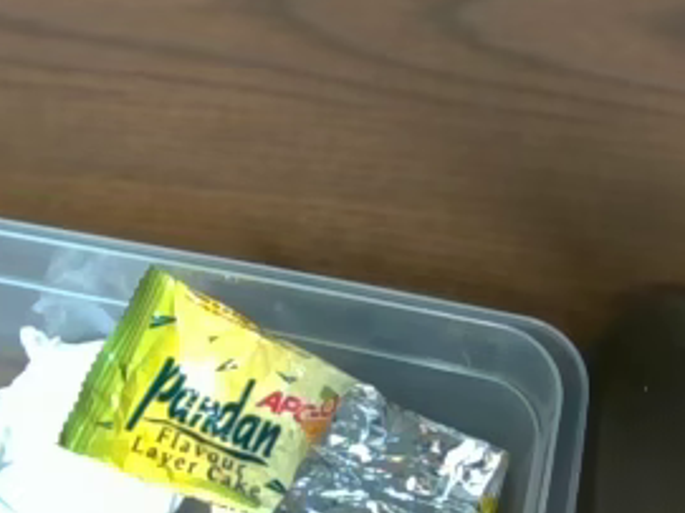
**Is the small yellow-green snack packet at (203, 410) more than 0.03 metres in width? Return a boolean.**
true

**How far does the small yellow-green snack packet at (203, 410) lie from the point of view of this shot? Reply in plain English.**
Seen from the camera, the small yellow-green snack packet at (203, 410) lies at a depth of 241 millimetres.

